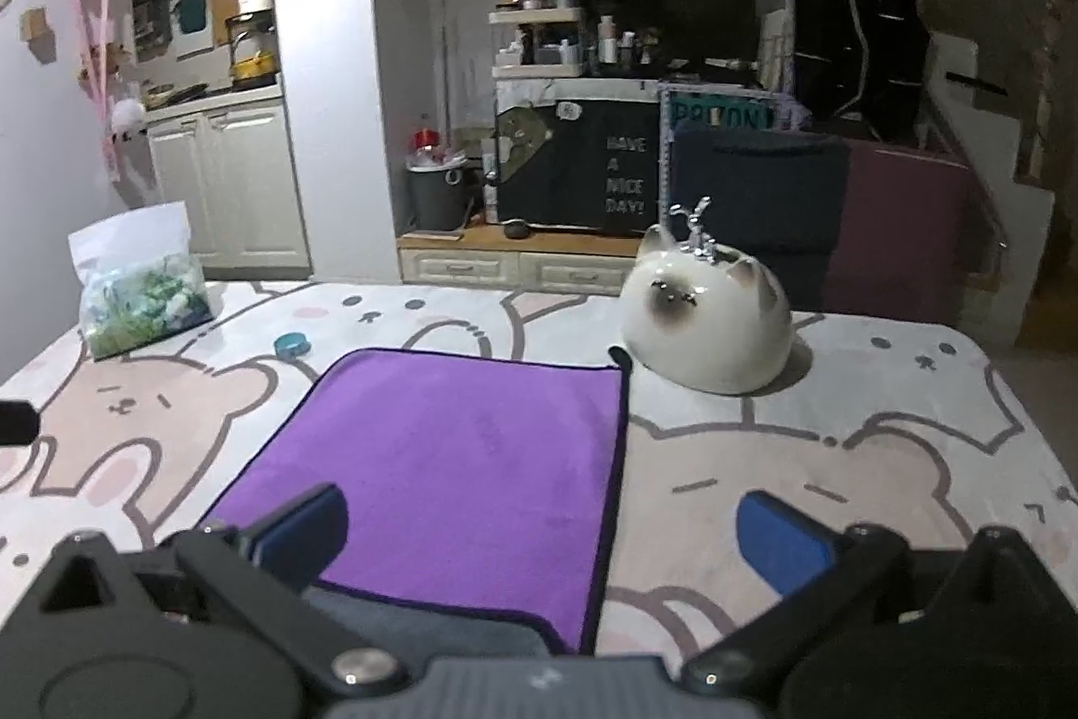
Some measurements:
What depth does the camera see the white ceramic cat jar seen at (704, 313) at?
19.9 inches
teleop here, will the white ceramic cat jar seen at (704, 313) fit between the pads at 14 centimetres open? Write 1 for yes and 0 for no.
0
